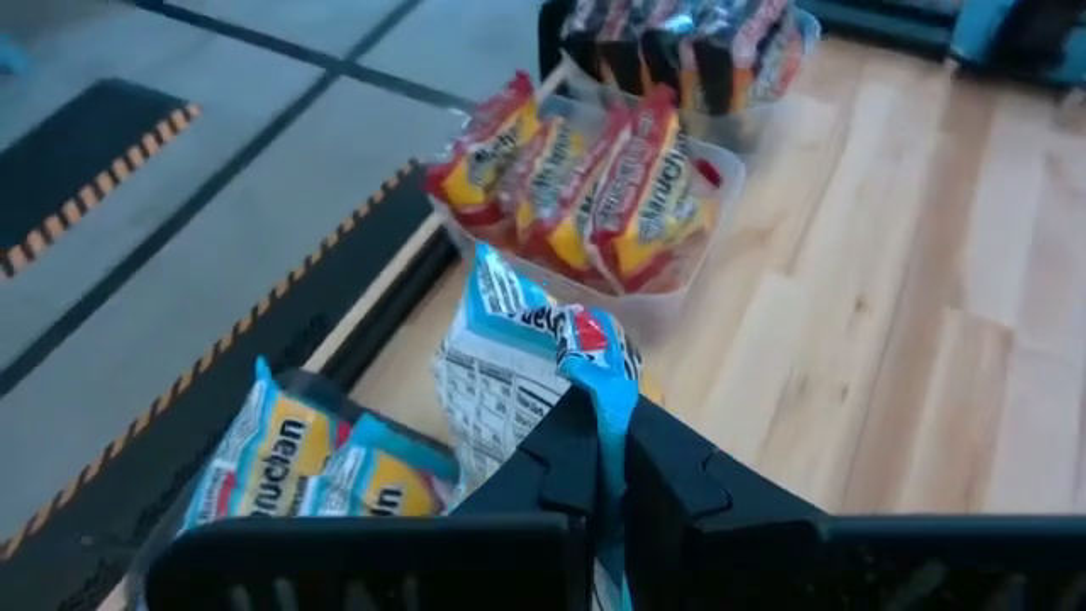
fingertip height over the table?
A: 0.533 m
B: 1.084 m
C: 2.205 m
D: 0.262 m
D

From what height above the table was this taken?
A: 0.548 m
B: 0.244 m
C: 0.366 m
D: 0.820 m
C

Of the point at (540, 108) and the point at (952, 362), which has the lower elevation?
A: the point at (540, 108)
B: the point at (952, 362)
B

